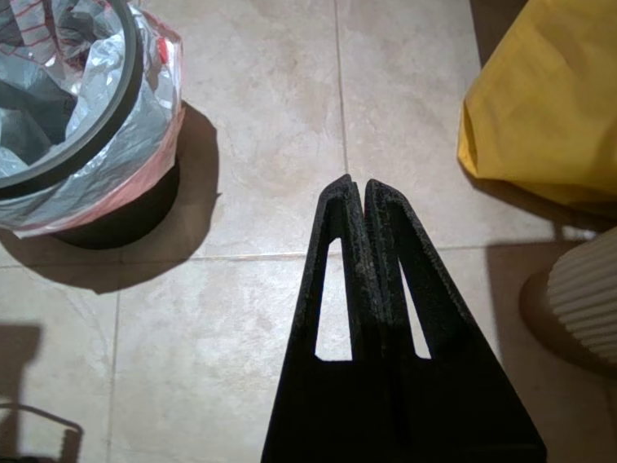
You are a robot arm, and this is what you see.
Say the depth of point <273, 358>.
65.5 centimetres.
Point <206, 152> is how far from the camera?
73.2 centimetres.
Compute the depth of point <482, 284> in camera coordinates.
67.1 centimetres.
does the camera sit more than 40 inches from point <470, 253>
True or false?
False.
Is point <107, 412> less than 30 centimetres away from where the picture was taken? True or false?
False.
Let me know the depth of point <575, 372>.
64.1 centimetres.
